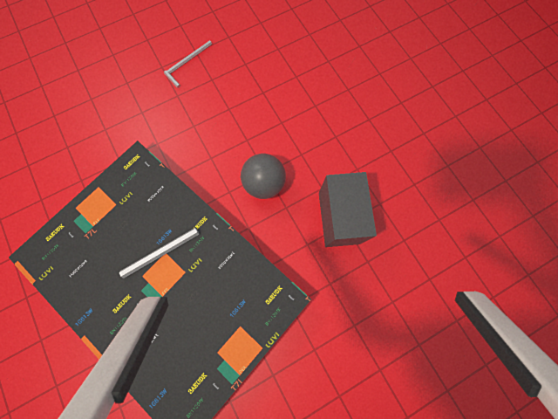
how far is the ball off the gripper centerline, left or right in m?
Estimate: 0.025 metres to the left.

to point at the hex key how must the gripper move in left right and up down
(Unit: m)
0.117 metres to the left and 0.080 metres up, then it's aligned.

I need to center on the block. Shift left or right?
It's right for the block.

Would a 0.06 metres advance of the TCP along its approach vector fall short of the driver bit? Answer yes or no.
Yes.

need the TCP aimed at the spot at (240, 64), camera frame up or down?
It has to go up to point at the spot at (240, 64).

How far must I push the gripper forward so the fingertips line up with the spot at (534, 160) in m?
0.222 metres forward.

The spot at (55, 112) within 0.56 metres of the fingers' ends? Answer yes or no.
Yes.

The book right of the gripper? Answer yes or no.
No.

